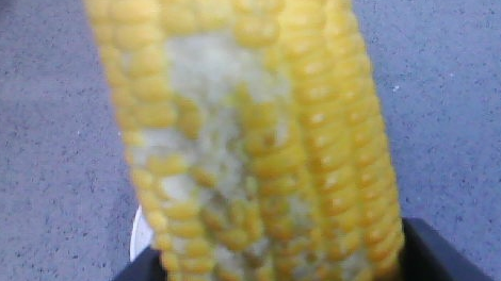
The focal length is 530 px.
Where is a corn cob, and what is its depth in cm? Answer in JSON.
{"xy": [238, 70], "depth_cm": 8.9}
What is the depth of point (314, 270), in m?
0.098
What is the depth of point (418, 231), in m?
0.110
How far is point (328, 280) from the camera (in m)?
0.099
